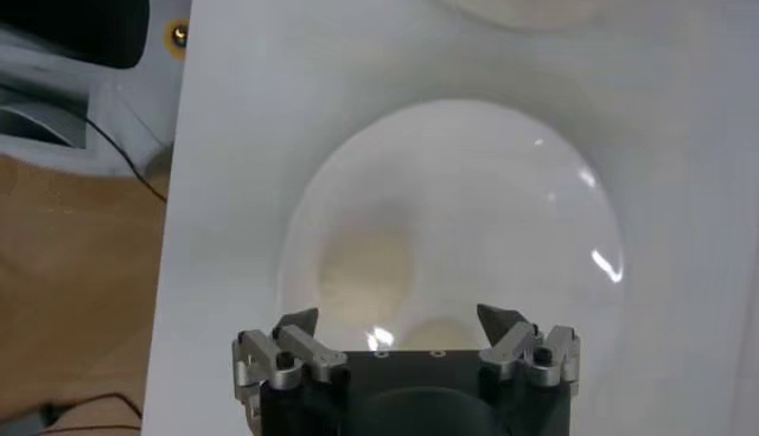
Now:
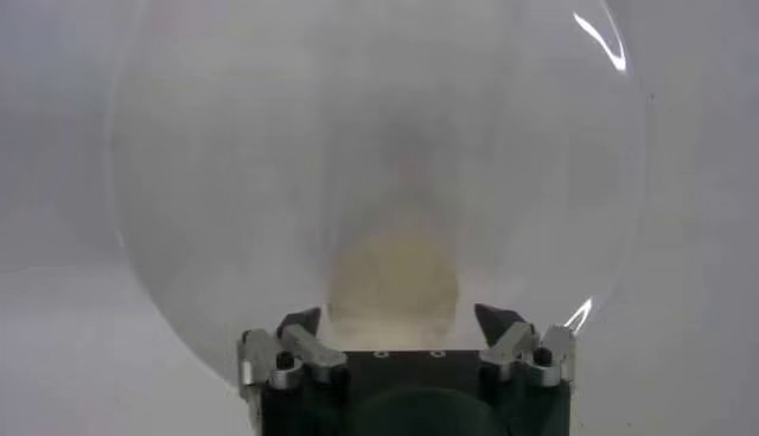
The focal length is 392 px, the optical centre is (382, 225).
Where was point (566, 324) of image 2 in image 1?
hidden
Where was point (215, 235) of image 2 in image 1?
[330, 314]
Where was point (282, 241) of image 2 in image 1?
[371, 322]
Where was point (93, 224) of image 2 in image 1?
[255, 298]
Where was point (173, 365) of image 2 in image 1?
hidden
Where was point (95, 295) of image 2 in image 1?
hidden
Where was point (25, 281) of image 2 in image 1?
[208, 329]
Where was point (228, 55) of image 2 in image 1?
[358, 203]
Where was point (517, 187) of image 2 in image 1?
[532, 302]
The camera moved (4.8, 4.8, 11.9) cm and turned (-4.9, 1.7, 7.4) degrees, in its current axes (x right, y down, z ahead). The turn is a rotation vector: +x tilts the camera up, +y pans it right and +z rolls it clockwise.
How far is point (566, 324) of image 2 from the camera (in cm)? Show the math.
Match in image 1: hidden, so can't triangulate
Estimated depth ≈ 26.9 cm
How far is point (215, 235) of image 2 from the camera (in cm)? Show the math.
Match in image 1: (330, 314)
Lens distortion: small
Without the rotation = (330, 314) rotated by (4.9, -1.7, -7.4) degrees = (329, 286)
Parallax in x = 329 − 215 = 114 px
Pixels from centre = 329 − 382 = -53 px
Depth = (focal length × move right − pixels from centre × move ahead) ÷ parallax = (392 × 4.8 − (-53) × 11.9) ÷ 114 = (1881.6 − (-630.7)) ÷ 114 = 2512.3 ÷ 114 = 22.0 cm
